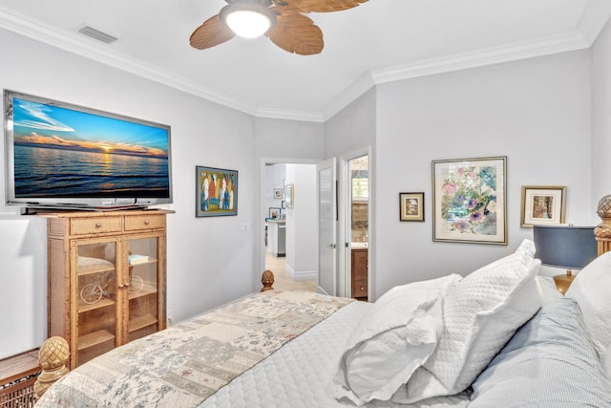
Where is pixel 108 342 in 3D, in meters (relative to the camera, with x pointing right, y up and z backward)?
(-1.49, -1.05, -2.52)

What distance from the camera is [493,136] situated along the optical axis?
279 centimetres

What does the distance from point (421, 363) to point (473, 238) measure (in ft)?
6.89

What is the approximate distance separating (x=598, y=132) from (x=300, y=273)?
4517 mm

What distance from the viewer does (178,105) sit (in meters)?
3.47

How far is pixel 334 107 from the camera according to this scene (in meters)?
4.26

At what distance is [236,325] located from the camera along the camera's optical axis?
5.88ft

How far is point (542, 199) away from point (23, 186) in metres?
3.80

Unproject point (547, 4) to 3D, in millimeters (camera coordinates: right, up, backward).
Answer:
(1560, 1286, -2150)

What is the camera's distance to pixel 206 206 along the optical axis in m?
3.77

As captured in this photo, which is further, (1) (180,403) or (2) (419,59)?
(2) (419,59)

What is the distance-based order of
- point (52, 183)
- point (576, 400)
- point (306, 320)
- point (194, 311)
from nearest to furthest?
point (576, 400) → point (306, 320) → point (52, 183) → point (194, 311)

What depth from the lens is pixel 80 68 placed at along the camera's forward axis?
105 inches

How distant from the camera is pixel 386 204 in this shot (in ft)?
10.6

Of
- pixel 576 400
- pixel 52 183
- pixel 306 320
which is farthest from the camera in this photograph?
pixel 52 183

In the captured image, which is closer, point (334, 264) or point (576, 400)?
point (576, 400)

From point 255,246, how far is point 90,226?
230cm

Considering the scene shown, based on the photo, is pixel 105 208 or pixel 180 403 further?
pixel 105 208

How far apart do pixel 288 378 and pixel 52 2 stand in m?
2.64

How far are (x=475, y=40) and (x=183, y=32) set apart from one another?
89.2 inches

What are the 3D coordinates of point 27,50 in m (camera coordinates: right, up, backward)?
(-1.98, 1.09, -2.37)

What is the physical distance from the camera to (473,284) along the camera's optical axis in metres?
1.15

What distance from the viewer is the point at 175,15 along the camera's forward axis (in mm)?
2291
